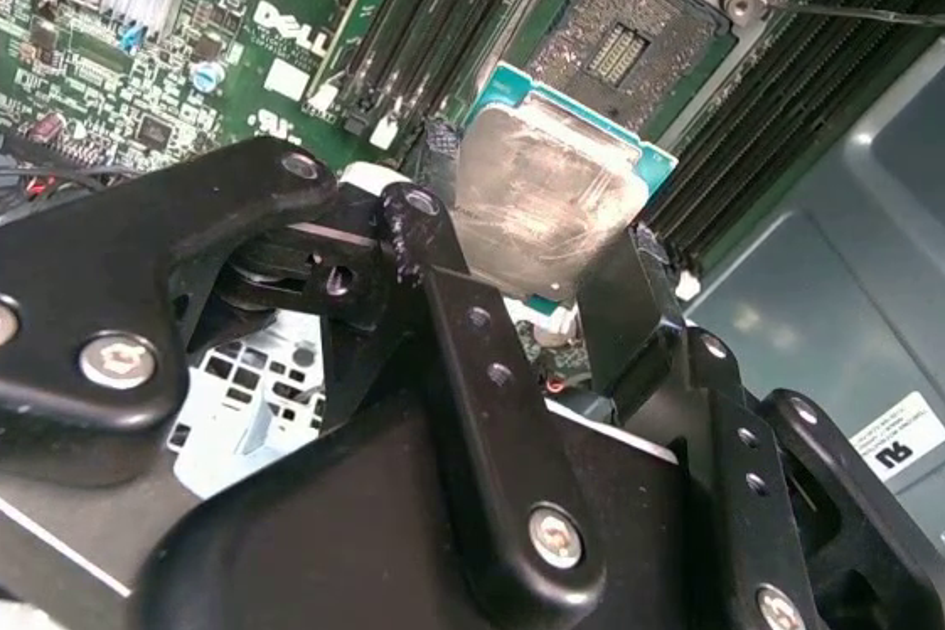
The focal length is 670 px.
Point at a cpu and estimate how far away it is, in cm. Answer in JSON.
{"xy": [539, 194], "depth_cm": 14.3}
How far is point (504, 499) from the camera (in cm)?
6.3
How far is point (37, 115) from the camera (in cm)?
24.6
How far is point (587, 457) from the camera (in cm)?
8.4
